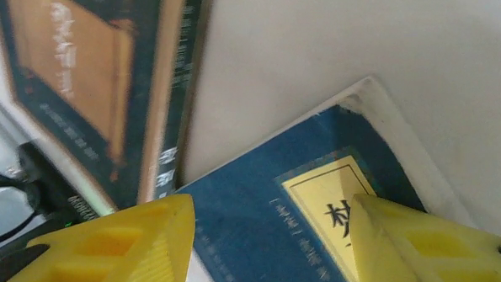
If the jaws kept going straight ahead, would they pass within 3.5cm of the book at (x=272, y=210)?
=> yes
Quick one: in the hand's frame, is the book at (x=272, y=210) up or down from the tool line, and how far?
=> 2.2cm down
